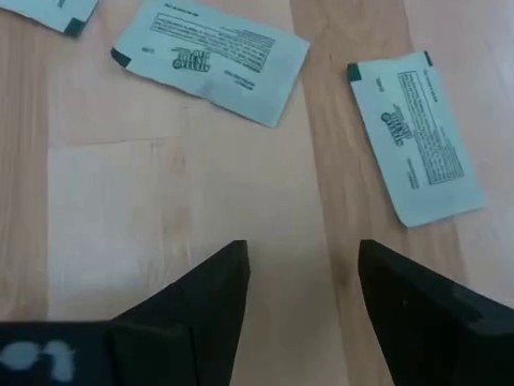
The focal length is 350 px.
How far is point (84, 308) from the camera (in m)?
0.104
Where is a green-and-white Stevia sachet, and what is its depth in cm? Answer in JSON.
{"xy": [62, 15], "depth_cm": 12.1}
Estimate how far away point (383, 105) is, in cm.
12.7
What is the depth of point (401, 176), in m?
0.122
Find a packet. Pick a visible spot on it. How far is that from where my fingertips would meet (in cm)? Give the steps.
Where the fingertips would meet: pixel (305, 256), depth: about 11.0 cm
Packet: pixel (200, 49), depth: about 12.3 cm
Ahead = object depth - fingertip depth = 12.3 - 11.0 = 1.3 cm
Right of the fingertips: about -3.6 cm
Down from the fingertips: about -7.1 cm
Distance = sqrt(ahead^2 + right^2 + down^2) = sqrt(1.3^2 + (-3.6)^2 + (-7.1)^2) = 8.1 cm
